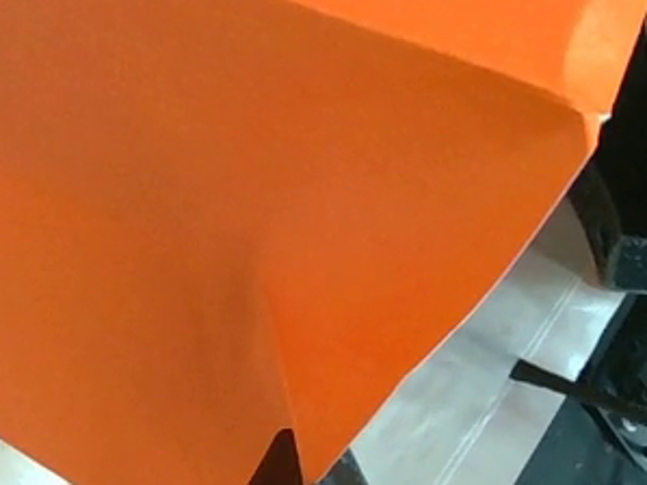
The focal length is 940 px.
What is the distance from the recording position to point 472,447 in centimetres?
42.1

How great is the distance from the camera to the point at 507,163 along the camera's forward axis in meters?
0.10

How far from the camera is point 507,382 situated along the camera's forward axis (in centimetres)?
44.0

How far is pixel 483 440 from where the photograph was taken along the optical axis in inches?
16.73

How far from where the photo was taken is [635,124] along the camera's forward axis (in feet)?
0.71

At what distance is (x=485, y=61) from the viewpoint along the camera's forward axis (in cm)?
9.6

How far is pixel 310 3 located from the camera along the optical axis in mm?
100

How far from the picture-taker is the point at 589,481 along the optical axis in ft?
1.51
